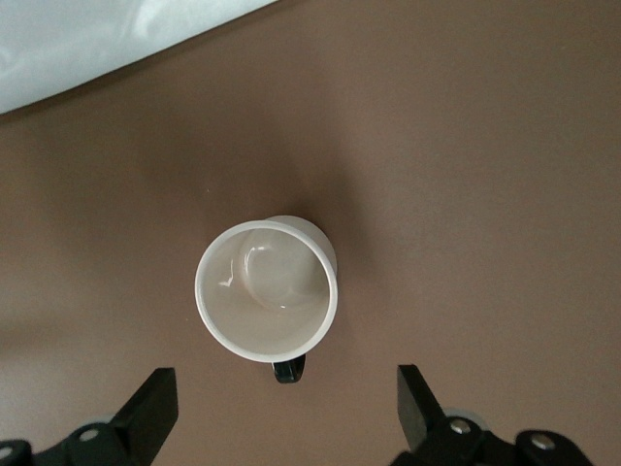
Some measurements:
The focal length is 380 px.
The 3D distance between the white mug at (267, 302) and the cloth at (98, 40) comes to 26 cm.
The distance between the lens and point (349, 438) is 34 cm.
The white mug at (267, 302) lies at roughly 33 cm from the camera.
The distance between the lens and the cloth at (98, 40) is 31 cm.
Point (289, 84) is at a depth of 31 cm.
In terms of distance to the camera, between point (481, 279) and point (294, 350) the larger belongs to point (481, 279).
